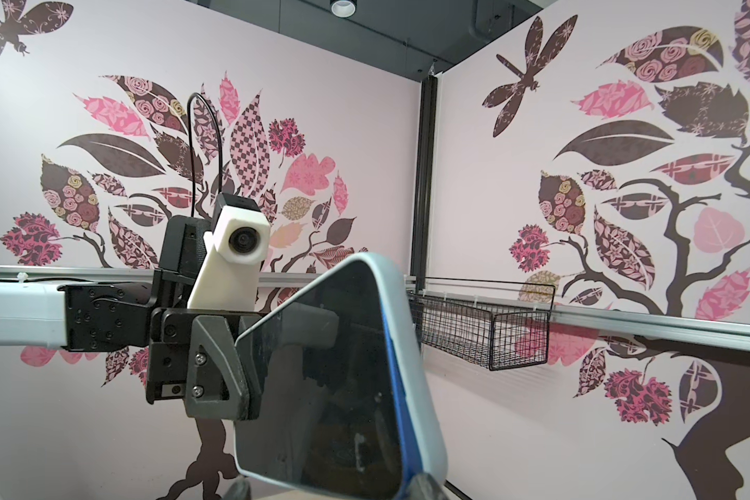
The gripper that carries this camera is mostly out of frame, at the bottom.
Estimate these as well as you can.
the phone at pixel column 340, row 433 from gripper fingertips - 2.5 centimeters
